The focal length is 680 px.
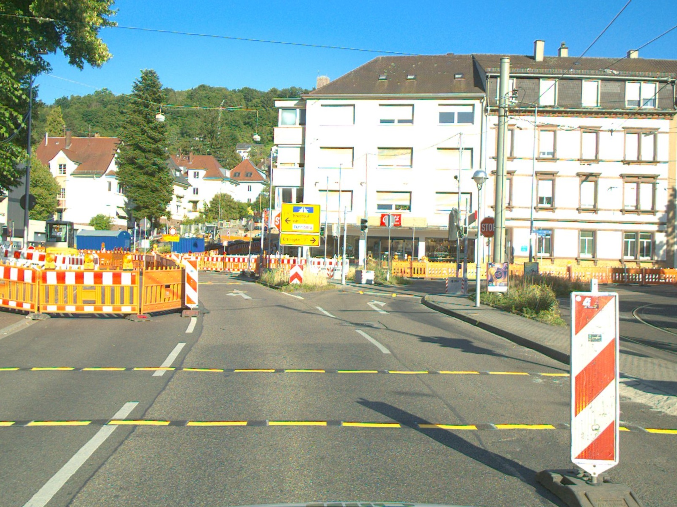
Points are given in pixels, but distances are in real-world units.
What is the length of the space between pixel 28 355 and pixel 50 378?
2226mm

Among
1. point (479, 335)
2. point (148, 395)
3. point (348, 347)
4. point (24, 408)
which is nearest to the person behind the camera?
point (24, 408)

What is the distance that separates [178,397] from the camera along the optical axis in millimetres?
7202

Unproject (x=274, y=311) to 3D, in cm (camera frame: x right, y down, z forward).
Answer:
(-167, 144, 1787)

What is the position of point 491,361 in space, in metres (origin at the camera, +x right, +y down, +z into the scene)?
(2.22, 1.50, 9.97)

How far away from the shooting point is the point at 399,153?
49054 mm

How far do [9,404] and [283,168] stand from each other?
44598 mm

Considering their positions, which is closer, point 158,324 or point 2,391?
point 2,391

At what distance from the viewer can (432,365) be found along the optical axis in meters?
9.59

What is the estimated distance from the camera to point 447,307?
18941 mm

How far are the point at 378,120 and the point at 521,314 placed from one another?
33.9m

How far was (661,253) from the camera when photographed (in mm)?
48015

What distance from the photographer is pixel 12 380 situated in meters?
7.99

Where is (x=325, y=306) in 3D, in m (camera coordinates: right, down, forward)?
(-0.39, 1.46, 19.87)

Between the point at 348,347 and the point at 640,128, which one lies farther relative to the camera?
the point at 640,128

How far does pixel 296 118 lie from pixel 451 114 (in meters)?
12.1

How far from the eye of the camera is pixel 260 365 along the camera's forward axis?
30.5ft

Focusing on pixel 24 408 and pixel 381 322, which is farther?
pixel 381 322

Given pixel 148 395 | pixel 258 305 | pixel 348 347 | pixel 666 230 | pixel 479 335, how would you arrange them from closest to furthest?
pixel 148 395 < pixel 348 347 < pixel 479 335 < pixel 258 305 < pixel 666 230

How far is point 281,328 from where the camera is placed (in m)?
13.5

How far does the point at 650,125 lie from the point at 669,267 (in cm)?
1145

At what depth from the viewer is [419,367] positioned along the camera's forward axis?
372 inches

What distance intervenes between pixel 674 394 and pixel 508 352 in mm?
3563
